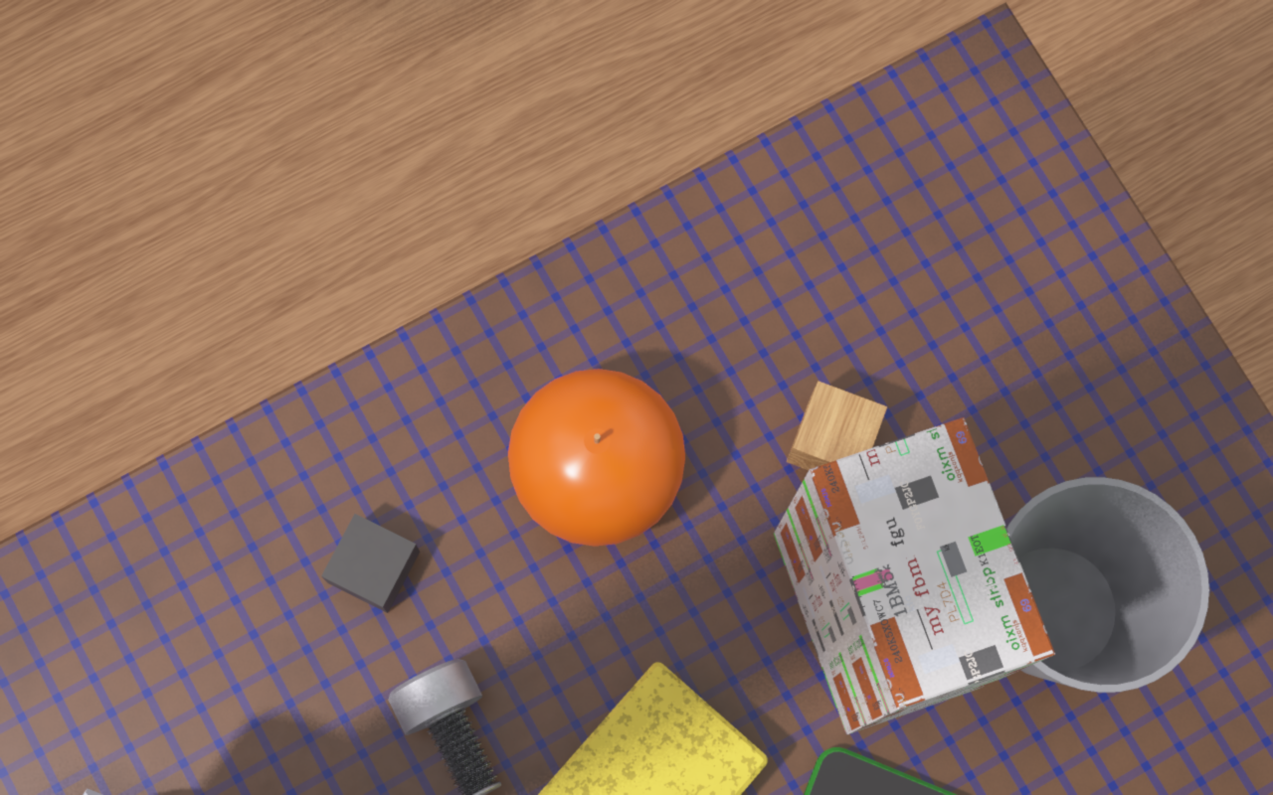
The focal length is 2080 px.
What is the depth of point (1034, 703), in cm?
94.9
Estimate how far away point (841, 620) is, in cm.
84.8
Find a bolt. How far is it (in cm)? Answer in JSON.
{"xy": [446, 721], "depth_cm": 91.6}
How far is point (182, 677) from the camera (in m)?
0.943
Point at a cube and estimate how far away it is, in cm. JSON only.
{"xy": [834, 427], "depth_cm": 94.1}
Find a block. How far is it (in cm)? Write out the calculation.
Pixel: (371, 562)
Opposite edges: (337, 546), (404, 580)
Size in pixels = √((404 − 337)² + (580 − 546)²) = 75 px
True size ≈ 3.4 cm
Distance from the camera = focal length × true size ÷ size in pixels = 2080 × 3.4 ÷ 75 = 94.3 cm
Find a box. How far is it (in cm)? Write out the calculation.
Pixel: (908, 576)
Opposite edges: (862, 451), (951, 697)
Size in pixels = √((951 − 862)² + (697 − 451)²) = 262 px
True size ≈ 9.9 cm
Distance from the camera = focal length × true size ÷ size in pixels = 2080 × 9.9 ÷ 262 = 78.6 cm
